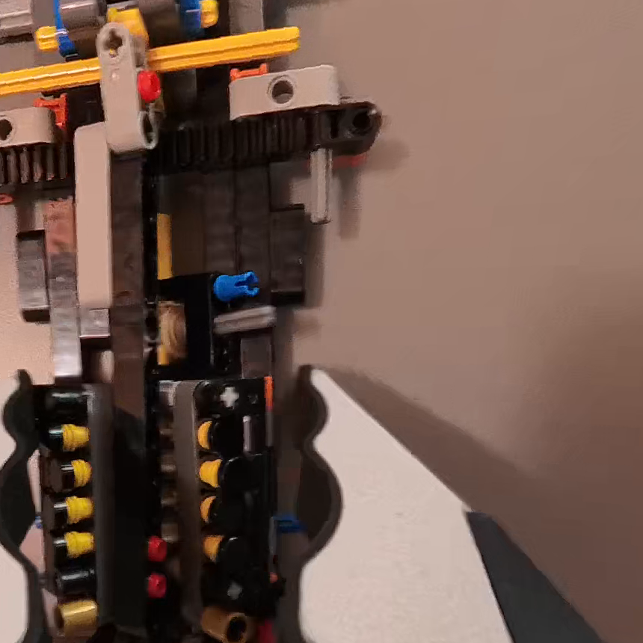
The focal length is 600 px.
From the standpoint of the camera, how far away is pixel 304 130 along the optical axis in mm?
146

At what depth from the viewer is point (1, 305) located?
0.491ft

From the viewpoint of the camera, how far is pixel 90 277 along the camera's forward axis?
4.93 inches

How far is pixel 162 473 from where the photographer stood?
126 mm

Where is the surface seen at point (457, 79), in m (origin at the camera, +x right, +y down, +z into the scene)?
(0.026, -0.054, 0.170)

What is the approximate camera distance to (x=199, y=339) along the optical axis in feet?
0.456

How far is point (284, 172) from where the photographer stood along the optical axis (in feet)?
0.531

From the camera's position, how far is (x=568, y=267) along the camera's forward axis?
16.7cm

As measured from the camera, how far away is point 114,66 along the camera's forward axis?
12.7 centimetres

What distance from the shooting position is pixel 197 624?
0.120 metres
